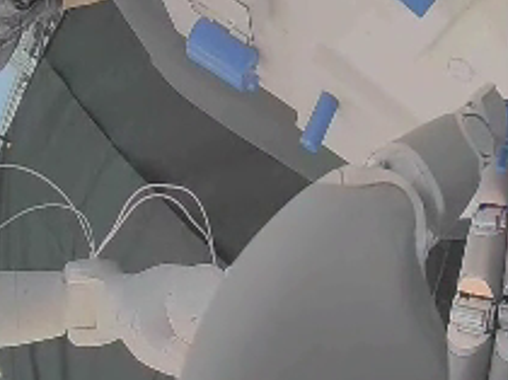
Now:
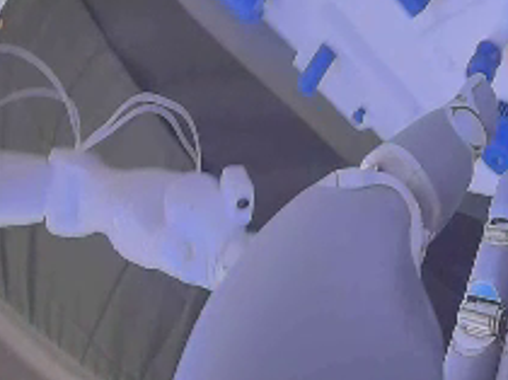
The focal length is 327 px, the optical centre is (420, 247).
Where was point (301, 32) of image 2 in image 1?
[297, 87]
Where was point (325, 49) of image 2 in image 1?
[325, 97]
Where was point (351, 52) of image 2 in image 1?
[355, 94]
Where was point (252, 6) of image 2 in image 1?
[243, 69]
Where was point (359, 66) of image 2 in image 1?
[365, 108]
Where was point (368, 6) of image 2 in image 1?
[367, 30]
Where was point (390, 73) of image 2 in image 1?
[403, 106]
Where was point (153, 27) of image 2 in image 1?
[158, 126]
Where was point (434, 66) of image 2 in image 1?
[453, 81]
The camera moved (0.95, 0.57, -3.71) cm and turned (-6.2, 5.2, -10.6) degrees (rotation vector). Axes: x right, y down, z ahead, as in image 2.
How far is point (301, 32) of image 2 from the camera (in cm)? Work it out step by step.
Match in image 1: (297, 87)
Lens distortion: too large to triangulate
Depth ≈ 29.7 cm
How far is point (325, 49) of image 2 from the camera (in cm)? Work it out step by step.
Match in image 1: (325, 97)
Lens distortion: too large to triangulate
Depth ≈ 25.1 cm
